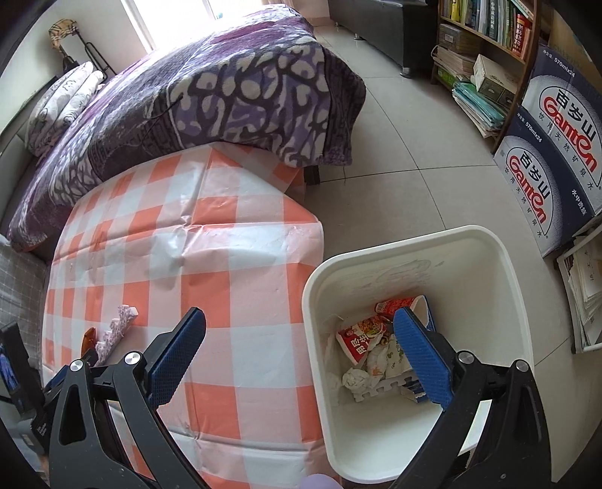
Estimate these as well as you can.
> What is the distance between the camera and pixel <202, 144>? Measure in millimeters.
About 358 mm
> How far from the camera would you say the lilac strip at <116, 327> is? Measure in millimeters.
About 201 mm
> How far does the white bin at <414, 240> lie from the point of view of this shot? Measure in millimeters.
About 201 mm
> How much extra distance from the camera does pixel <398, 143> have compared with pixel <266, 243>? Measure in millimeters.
About 369 mm
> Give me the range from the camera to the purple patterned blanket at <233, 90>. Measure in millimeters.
About 301 mm
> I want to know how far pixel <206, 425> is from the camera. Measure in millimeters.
About 160 mm
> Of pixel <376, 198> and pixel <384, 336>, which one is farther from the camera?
Pixel <376, 198>
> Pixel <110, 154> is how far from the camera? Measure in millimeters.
About 341 mm
